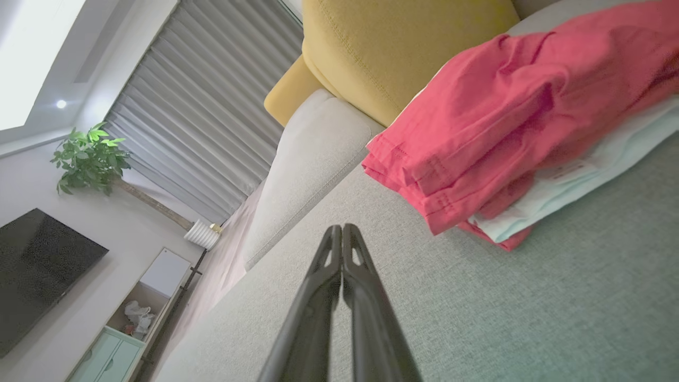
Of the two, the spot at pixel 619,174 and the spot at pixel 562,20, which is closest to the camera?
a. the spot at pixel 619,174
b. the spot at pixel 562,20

a. the spot at pixel 619,174

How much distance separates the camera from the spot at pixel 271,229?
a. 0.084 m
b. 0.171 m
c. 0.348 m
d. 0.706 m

d. 0.706 m

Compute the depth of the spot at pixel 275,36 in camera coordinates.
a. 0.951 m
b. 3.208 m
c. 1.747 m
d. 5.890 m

b. 3.208 m

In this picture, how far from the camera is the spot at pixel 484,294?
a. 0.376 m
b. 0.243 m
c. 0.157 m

c. 0.157 m

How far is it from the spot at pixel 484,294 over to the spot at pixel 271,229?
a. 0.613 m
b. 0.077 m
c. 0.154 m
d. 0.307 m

a. 0.613 m

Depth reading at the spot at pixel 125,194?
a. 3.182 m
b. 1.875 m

a. 3.182 m

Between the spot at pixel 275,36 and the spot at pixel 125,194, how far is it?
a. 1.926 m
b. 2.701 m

b. 2.701 m

